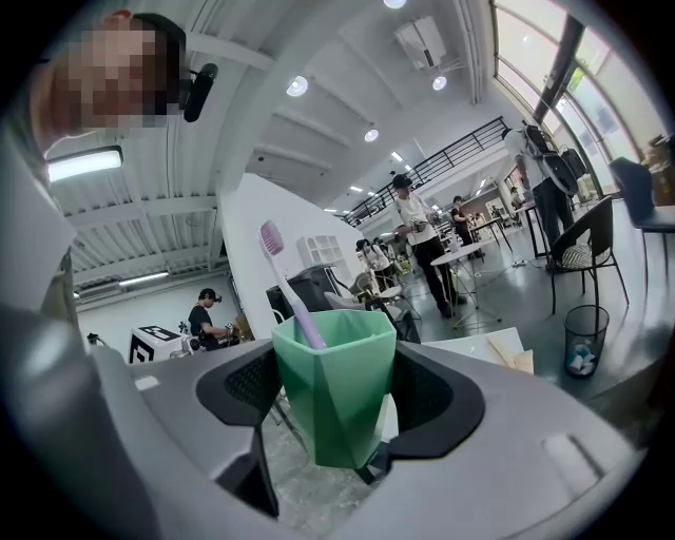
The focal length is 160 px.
Taking depth into account, the surface at [355, 237] and the surface at [381, 175] are 4.41 m apart.
Seen from the camera, the green cup near [335, 392] lies at a depth of 0.06 m.
Comparing the surface at [381, 175] and the surface at [474, 289], the more distant object is the surface at [381, 175].
Seen from the camera, the surface at [206, 275] lies at a depth of 3.67 m.
